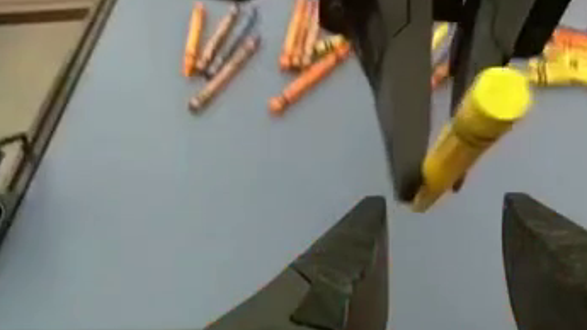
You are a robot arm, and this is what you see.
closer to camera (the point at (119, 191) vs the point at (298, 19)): The point at (119, 191).
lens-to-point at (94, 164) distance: 0.440 m.
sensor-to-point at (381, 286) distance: 0.092 m.
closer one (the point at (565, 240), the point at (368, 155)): The point at (565, 240).
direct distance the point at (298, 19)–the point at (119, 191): 0.203 m.
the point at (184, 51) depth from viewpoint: 0.499 m.
